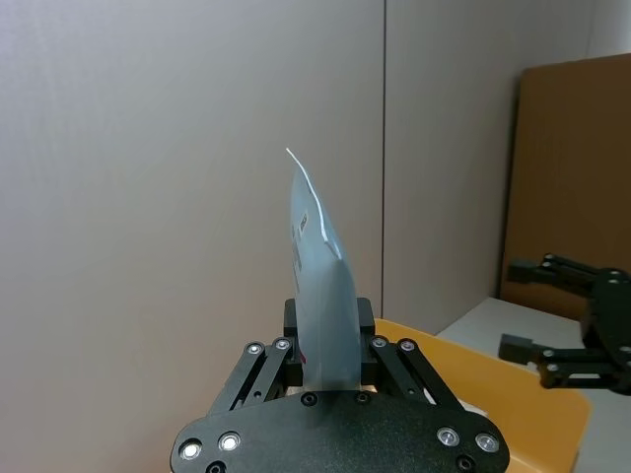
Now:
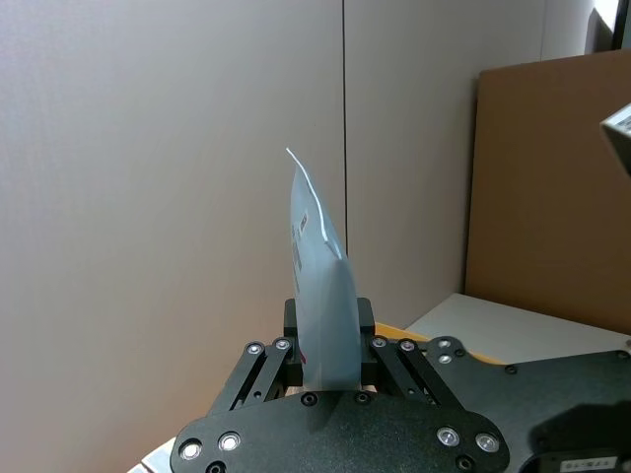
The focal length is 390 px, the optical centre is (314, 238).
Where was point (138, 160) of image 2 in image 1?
[184, 164]
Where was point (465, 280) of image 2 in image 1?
[501, 284]
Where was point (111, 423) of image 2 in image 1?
[153, 417]
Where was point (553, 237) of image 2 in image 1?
[596, 244]
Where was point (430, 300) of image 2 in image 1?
[462, 304]
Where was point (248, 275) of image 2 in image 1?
[285, 277]
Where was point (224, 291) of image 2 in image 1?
[261, 292]
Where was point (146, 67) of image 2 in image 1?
[194, 73]
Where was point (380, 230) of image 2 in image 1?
[415, 233]
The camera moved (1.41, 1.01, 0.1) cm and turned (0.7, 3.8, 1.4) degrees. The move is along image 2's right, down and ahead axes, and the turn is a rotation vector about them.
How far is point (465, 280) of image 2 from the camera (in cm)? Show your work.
In image 1: (501, 284)
Lens distortion: small
Corrected for the turn = (501, 284) rotated by (-0.7, -3.8, -1.4) degrees = (471, 283)
Shift in x = 471 - 465 = 6 px, too small to triangulate
Depth by eye ≈ 97.5 cm
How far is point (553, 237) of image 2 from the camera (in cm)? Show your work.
In image 1: (596, 244)
Lens distortion: small
Corrected for the turn = (596, 244) rotated by (-0.7, -3.8, -1.4) degrees = (559, 242)
Shift in x = 559 - 553 = 6 px, too small to triangulate
Depth by eye ≈ 79.1 cm
